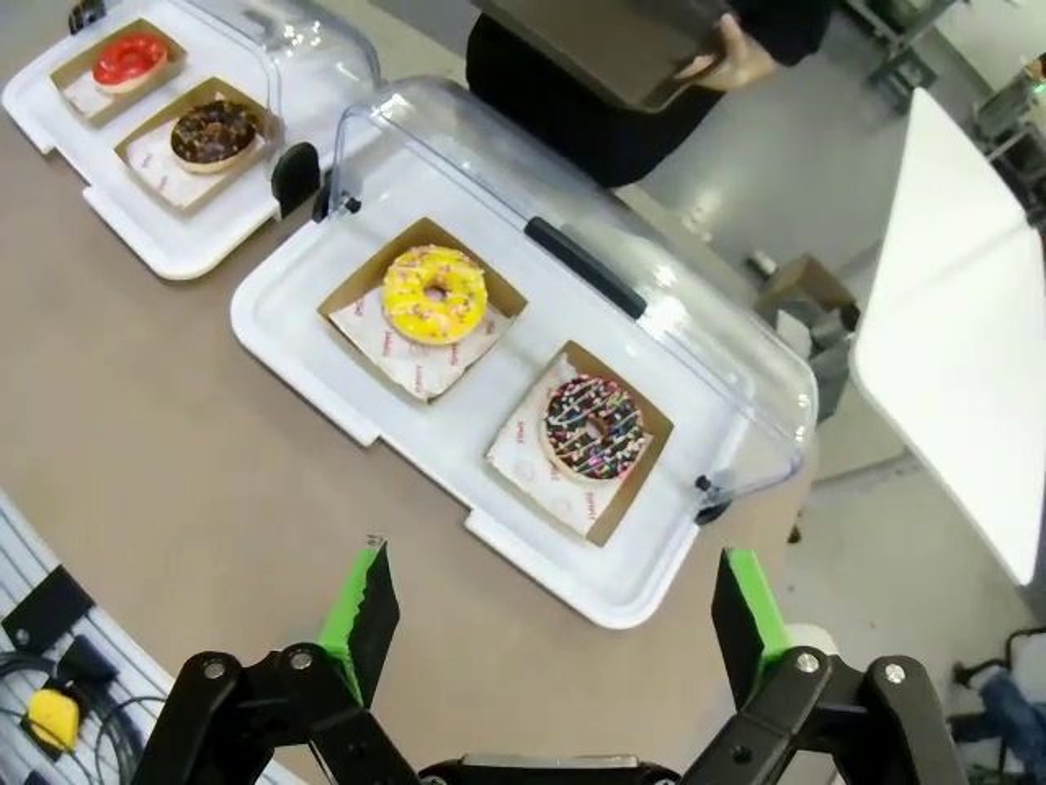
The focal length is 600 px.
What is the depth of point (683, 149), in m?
1.998
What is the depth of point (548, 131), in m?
0.752
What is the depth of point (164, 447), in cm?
43.6
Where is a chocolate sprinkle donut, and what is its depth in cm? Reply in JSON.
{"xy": [213, 131], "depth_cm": 50.3}
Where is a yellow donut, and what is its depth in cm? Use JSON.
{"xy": [427, 270], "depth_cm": 51.7}
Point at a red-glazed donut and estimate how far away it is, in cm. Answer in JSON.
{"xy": [128, 61], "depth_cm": 49.4}
